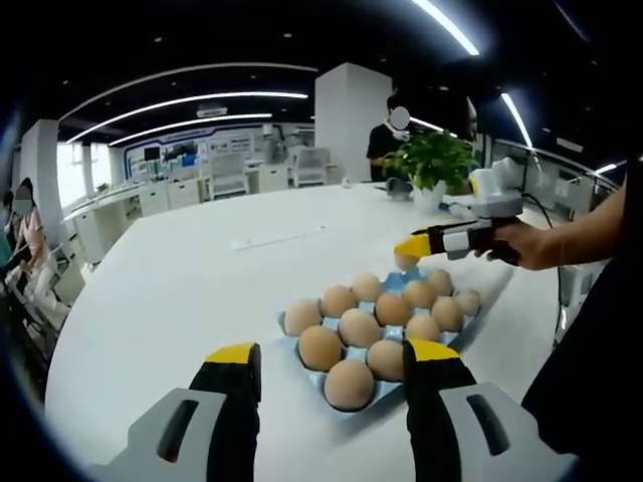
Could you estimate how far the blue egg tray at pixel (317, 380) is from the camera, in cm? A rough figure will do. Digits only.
16

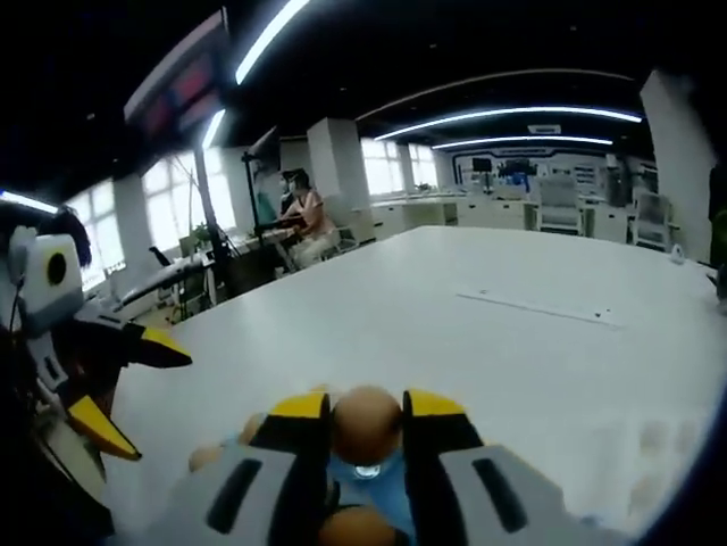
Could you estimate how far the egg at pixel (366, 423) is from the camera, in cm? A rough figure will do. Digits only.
9

